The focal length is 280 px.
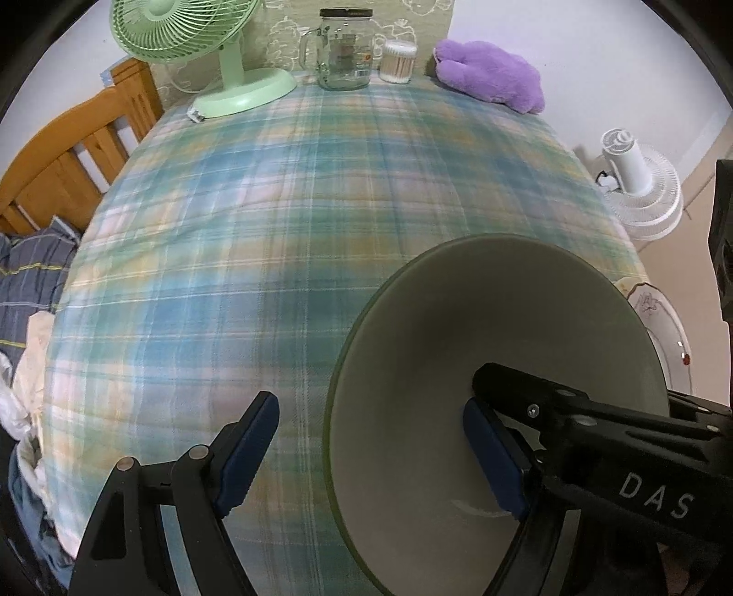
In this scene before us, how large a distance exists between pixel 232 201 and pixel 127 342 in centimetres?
14.6

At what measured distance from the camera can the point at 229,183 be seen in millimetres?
217

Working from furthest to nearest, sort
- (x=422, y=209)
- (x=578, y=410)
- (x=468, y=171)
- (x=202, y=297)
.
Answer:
(x=468, y=171) > (x=422, y=209) > (x=202, y=297) > (x=578, y=410)

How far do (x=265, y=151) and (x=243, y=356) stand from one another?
213mm

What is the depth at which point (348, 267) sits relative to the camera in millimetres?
191

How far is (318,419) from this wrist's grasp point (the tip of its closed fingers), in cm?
4.2

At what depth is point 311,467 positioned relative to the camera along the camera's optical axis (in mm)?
140

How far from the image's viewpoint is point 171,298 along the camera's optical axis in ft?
0.555

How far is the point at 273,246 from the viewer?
0.631ft

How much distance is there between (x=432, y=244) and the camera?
0.676 feet

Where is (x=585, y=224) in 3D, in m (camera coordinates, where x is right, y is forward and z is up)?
(0.258, 0.249, 0.114)

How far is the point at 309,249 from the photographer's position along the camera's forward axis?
0.636 ft

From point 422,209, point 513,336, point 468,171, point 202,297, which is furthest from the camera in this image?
point 468,171

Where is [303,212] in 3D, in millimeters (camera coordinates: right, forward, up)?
(-52, 207, 84)

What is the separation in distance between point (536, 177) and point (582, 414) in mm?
322

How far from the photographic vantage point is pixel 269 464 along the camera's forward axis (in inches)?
5.44

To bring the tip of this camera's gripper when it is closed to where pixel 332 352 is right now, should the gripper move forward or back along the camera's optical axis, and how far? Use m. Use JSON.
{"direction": "forward", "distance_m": 0.037}

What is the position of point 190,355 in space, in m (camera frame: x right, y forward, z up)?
(-0.116, 0.156, -0.023)

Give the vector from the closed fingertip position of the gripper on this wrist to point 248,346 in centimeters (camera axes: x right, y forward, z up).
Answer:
(-7.4, 3.3, 1.8)

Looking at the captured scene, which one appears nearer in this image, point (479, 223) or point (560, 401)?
point (560, 401)

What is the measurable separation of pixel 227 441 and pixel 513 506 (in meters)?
0.089

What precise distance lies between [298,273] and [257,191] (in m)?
0.099

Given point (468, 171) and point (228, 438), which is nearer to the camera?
point (228, 438)

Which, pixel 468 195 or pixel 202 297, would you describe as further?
pixel 468 195

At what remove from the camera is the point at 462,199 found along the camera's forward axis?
0.232 m

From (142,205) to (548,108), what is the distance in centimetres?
78.8

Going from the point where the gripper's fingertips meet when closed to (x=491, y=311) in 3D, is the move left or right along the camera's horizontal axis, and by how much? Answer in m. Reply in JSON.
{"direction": "right", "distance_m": 0.048}
